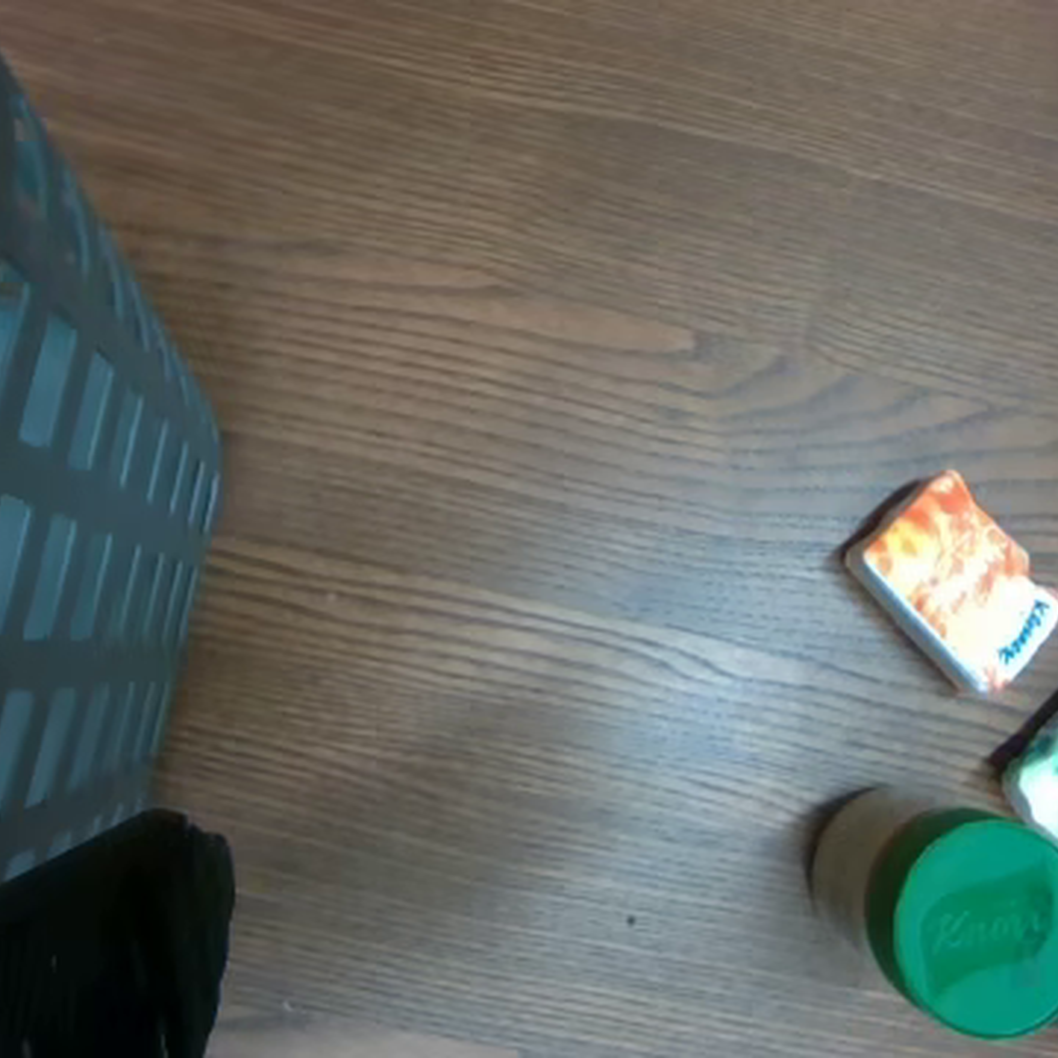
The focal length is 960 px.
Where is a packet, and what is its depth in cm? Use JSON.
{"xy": [941, 568], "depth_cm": 36.5}
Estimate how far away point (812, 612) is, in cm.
38.6
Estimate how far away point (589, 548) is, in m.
0.378
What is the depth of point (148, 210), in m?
0.374
